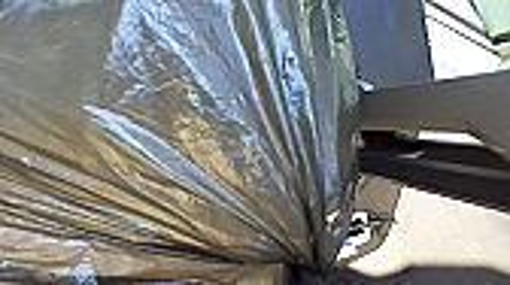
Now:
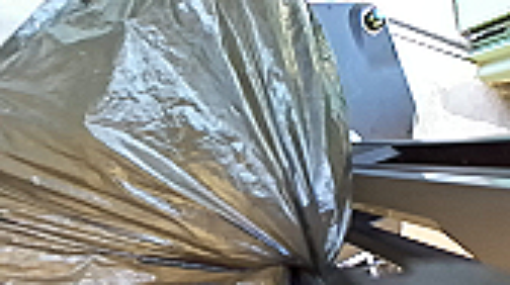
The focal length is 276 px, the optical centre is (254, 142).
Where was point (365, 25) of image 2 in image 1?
out of view
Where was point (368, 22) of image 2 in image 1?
out of view
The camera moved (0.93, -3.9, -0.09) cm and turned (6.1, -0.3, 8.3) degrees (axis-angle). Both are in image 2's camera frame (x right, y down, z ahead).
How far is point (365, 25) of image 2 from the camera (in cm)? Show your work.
In image 1: out of view, so can't triangulate
Depth ≈ 55.4 cm
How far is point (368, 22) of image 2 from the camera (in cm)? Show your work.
In image 1: out of view, so can't triangulate
Depth ≈ 55.5 cm
